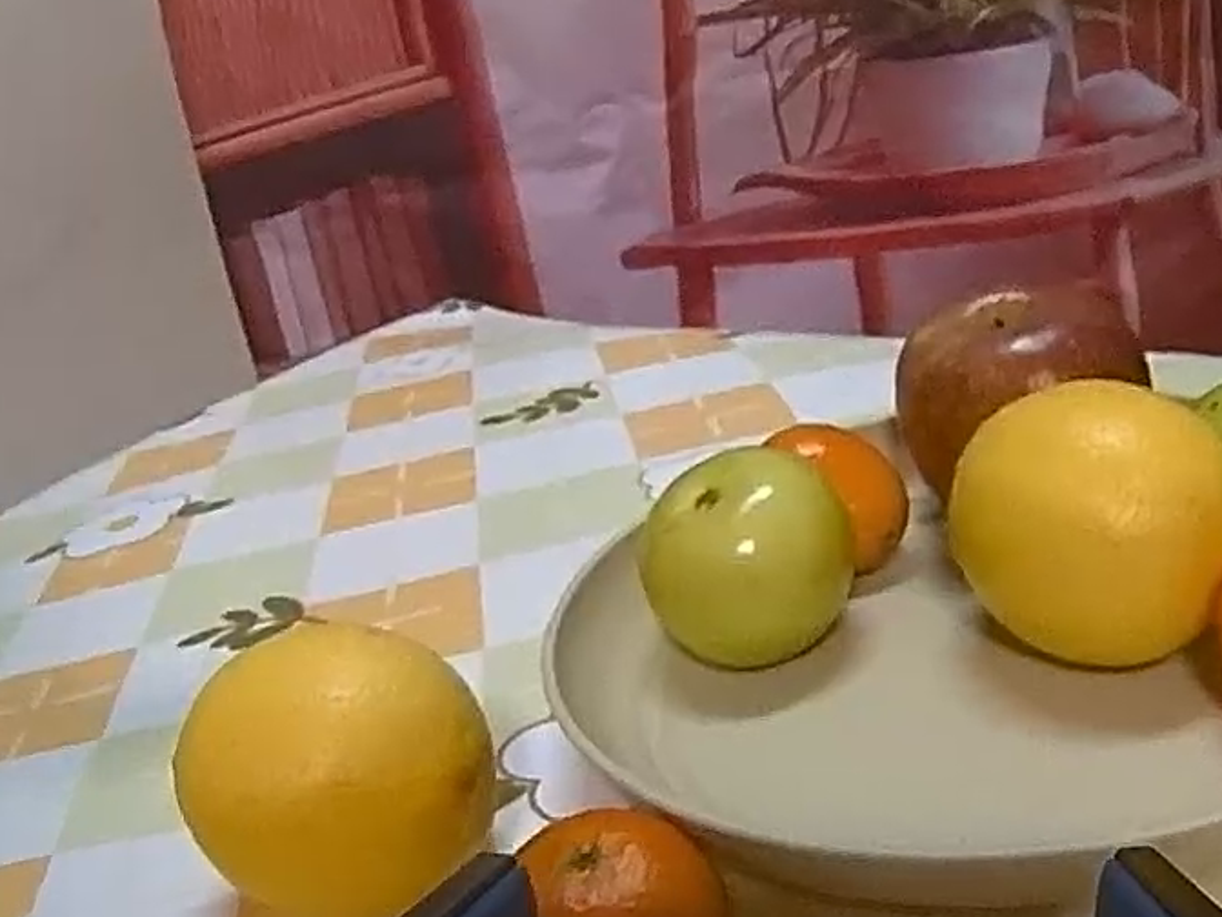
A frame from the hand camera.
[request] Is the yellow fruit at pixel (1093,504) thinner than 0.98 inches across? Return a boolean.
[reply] false
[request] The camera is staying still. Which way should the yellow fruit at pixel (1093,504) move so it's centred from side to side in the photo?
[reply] left
